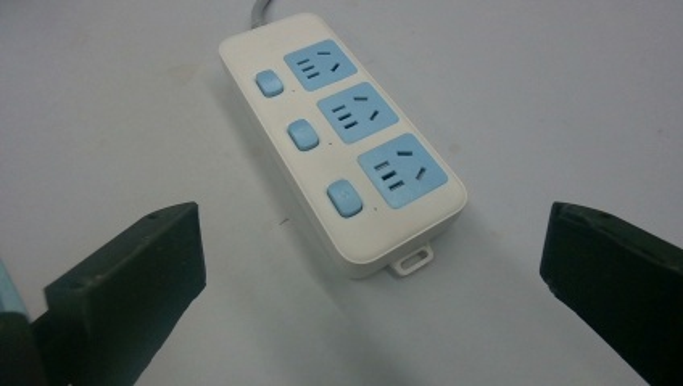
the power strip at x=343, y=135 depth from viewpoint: 180 millimetres
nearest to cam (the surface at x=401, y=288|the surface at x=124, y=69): the surface at x=401, y=288
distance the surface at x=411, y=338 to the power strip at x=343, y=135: 103 millimetres
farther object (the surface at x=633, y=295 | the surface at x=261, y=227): the surface at x=261, y=227
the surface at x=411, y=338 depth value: 161 millimetres
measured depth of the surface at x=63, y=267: 173 millimetres
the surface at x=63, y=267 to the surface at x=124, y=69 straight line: 140 millimetres
